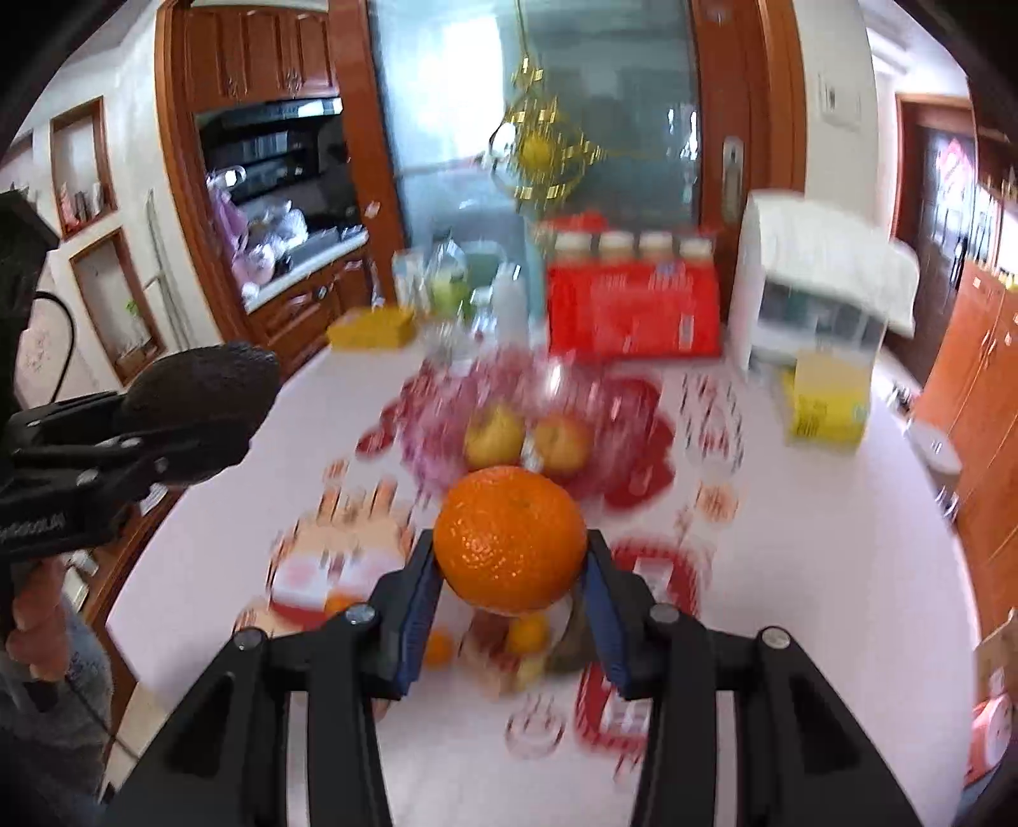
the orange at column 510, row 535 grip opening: 4.3 centimetres
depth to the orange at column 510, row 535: 10.1 centimetres
